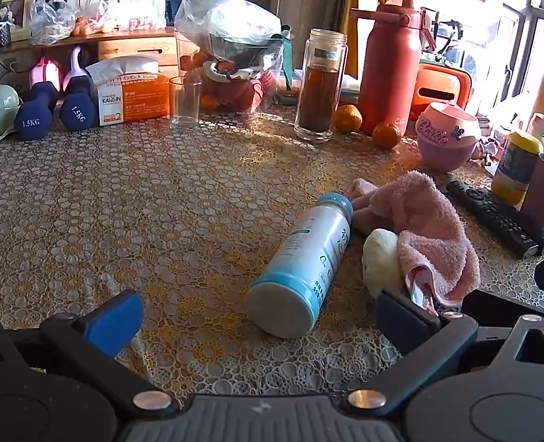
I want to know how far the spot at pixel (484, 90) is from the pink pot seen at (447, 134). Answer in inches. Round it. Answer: Somewhere around 93in.
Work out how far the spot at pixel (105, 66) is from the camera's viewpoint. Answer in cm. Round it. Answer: Approximately 52cm.
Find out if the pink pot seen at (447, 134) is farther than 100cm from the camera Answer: no
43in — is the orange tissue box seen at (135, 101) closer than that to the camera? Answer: yes
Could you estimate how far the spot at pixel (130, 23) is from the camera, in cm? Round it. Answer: About 153cm.
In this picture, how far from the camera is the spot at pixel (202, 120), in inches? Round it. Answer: Looks like 24in.
